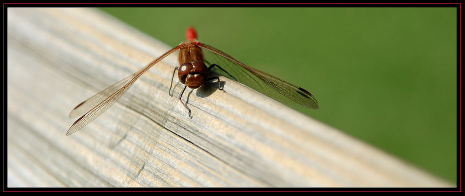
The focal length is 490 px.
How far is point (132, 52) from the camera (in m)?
0.093
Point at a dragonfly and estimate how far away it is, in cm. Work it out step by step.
Location: (194, 79)
Edge pixels: (74, 107), (308, 91)
Size in pixels = sqrt((308 - 74)**2 + (107 - 91)**2) = 235 px
Real size ~ 5.2 cm
Depth = focal length * real size / size in pixels = 490 * 5.2 / 235 = 10.8 cm
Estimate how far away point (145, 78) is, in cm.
8.8
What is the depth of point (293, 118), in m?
0.071
